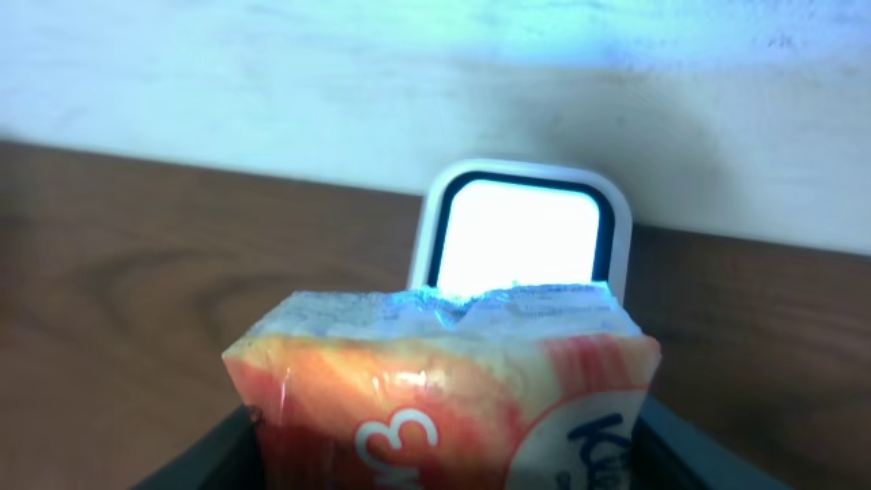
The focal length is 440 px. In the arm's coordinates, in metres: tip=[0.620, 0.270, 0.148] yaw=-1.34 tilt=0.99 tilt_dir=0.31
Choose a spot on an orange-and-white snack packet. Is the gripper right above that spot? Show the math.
Orange-and-white snack packet: pixel (449, 396)
Spot straight below the gripper: (430, 405)
Error right in the image ≈ 0.007 m
Error up in the image ≈ -0.006 m (measured parallel to the ground, though from here the point appears above the landing spot)
Image right, in the arm's axes = (cos(yaw), sin(yaw)) = (cos(-1.34), sin(-1.34)) = (0.229, -0.973)
Image up, in the arm's axes = (-sin(yaw), cos(yaw)) = (0.973, 0.229)
Move = error right * image right + error up * image up = 0.007 * (0.229, -0.973) + (-0.006) * (0.973, 0.229) = (-0.004, -0.008) m
Target = tip + move = (0.620, 0.270) + (-0.004, -0.008) = (0.616, 0.262) m
Length of the move = sqrt((-0.004)^2 + (-0.008)^2) = 0.009 m
Lined up (within 0.02 m)? 0.009 < 0.02, so yes
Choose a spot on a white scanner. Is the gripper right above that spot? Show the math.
White scanner: pixel (524, 237)
Spot straight below the gripper: (430, 405)
Error right in the image ≈ 0.031 m
Error up in the image ≈ 0.080 m
Image right, in the arm's axes = (cos(yaw), sin(yaw)) = (cos(-1.34), sin(-1.34)) = (0.229, -0.973)
Image up, in the arm's axes = (-sin(yaw), cos(yaw)) = (0.973, 0.229)
Move = error right * image right + error up * image up = 0.031 * (0.229, -0.973) + 0.080 * (0.973, 0.229) = (0.085, -0.012) m
Target = tip + move = (0.620, 0.270) + (0.085, -0.012) = (0.705, 0.258) m
Length of the move = sqrt(0.085^2 + (-0.012)^2) = 0.086 m
Lined up (within 0.02 m)? 0.086 >= 0.02, so no
